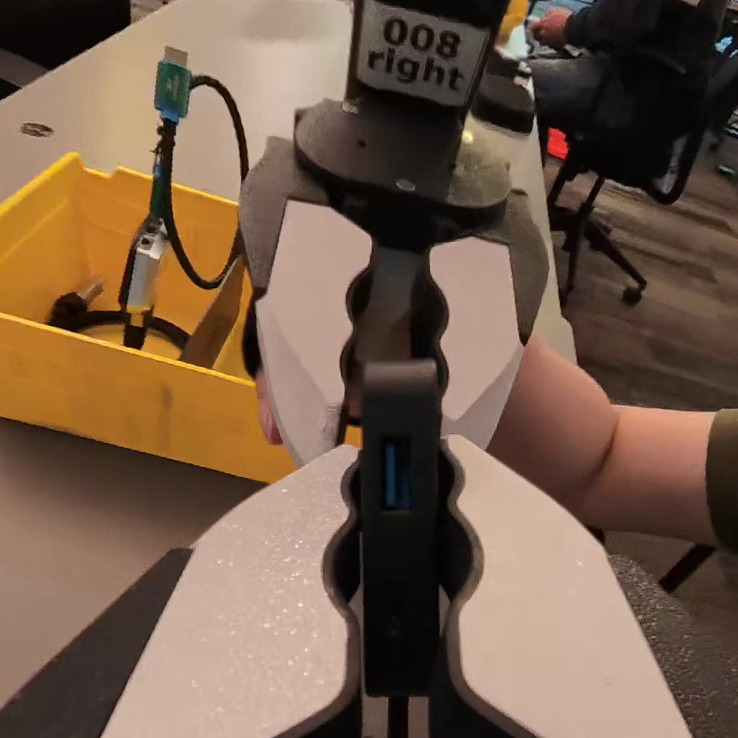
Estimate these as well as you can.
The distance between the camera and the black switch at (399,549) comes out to 4.1 in.
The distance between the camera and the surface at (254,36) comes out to 53.0 in.
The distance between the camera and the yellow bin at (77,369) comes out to 15.5 in.
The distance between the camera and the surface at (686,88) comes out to 69.6 in.
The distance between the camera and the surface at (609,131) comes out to 74.0 in.
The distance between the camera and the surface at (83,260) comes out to 22.4 in.
